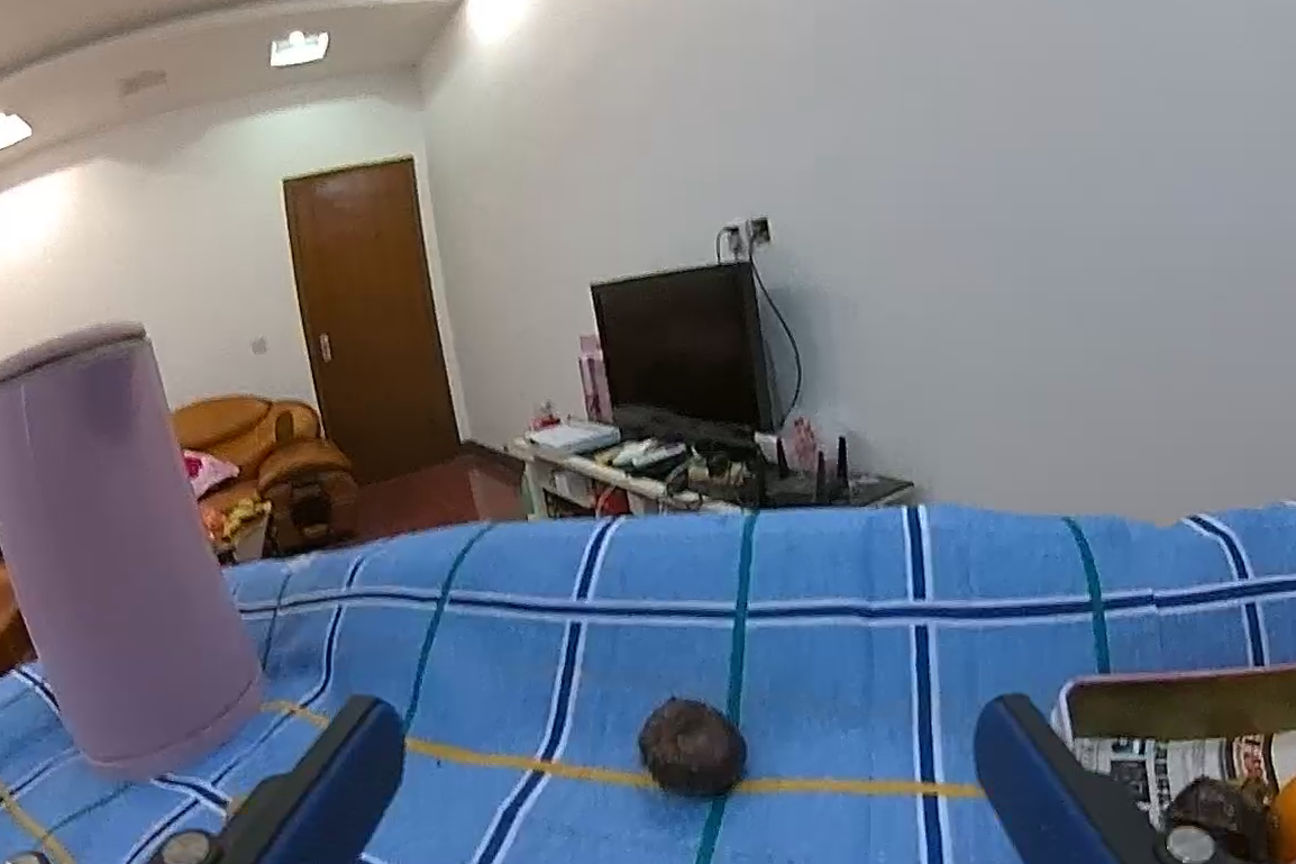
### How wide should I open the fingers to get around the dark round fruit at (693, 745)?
About 4.1 cm

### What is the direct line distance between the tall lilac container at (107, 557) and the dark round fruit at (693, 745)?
About 29.4 cm

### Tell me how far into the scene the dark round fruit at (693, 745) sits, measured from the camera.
About 24.4 cm

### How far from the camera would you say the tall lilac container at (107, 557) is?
About 24.8 cm

